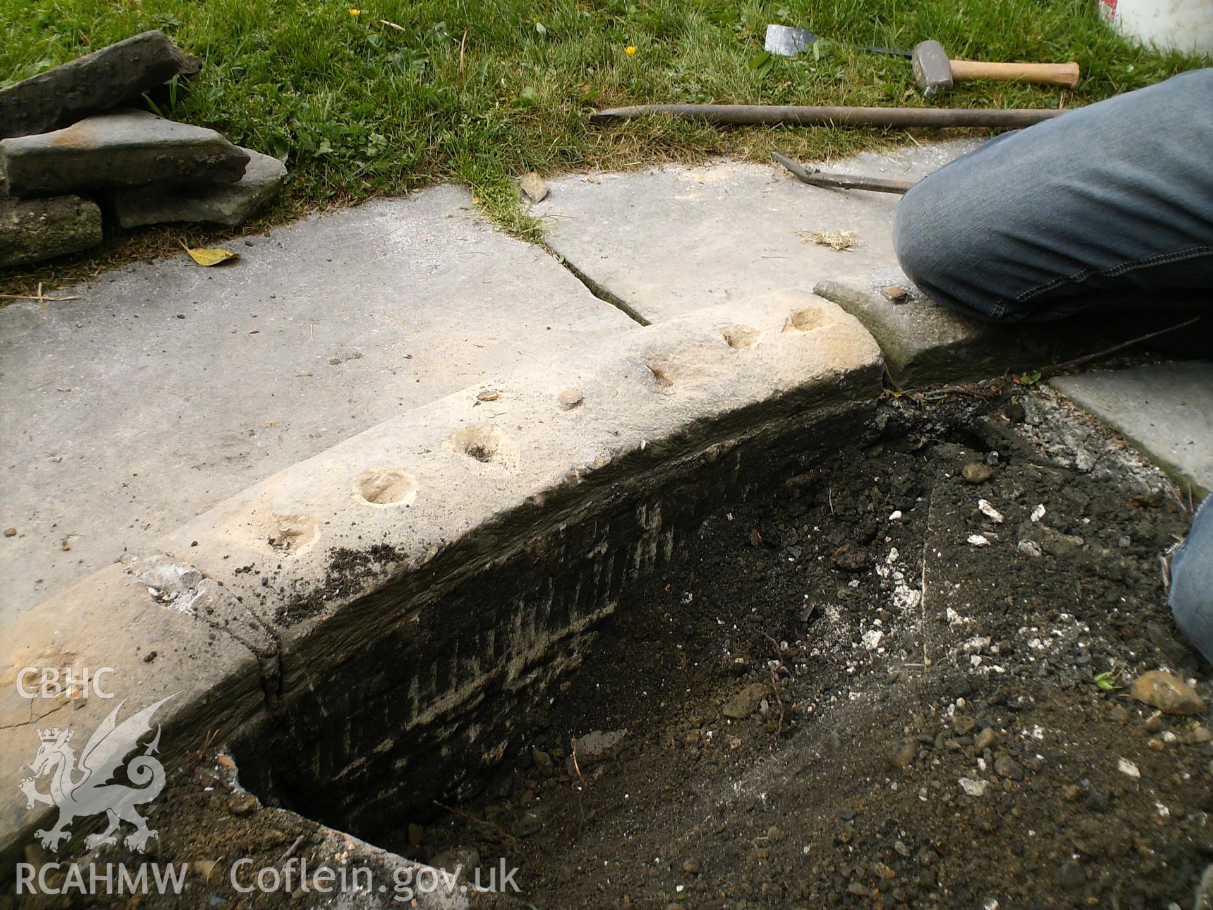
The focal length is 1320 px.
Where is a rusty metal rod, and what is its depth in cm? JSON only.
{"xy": [826, 115], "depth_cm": 217.5}
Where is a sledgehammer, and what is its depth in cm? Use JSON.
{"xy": [959, 69], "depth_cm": 231.2}
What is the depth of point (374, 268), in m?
1.741
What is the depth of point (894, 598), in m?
1.315
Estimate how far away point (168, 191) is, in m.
1.777
